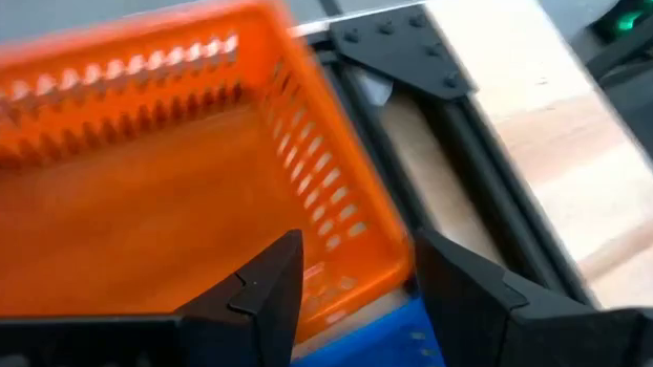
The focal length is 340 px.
Could you estimate how far the point at (482,214) is from the camera?
A. 23mm B. 92mm C. 182mm D. 46mm
C. 182mm
The point at (467,215) — depth?
A. 398mm B. 182mm
B. 182mm
Tell me the distance from the camera to the point at (619,241).
A. 193mm B. 313mm C. 507mm
A. 193mm
Please estimate how far the point at (610,289) lies from the point at (619,241).
A. 12mm B. 51mm C. 19mm D. 31mm
D. 31mm
Which lies at the greater depth: the point at (68,282) or the point at (589,188)?
A. the point at (589,188) B. the point at (68,282)
A. the point at (589,188)
Does the gap between the lens and the point at (636,153) exceed 520mm?
A. Yes B. No
B. No
